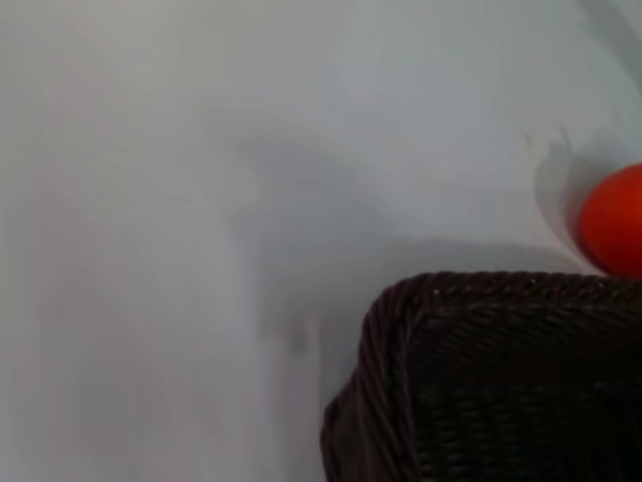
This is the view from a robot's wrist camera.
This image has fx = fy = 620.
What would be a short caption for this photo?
Dark woven basket and a red-orange object on a pale surface
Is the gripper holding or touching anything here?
No gripper is visible in the photo
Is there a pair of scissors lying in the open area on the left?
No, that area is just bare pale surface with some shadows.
Would you say the basket @ (484, 383) or the orange @ (618, 222) is farther from the camera?
The orange.
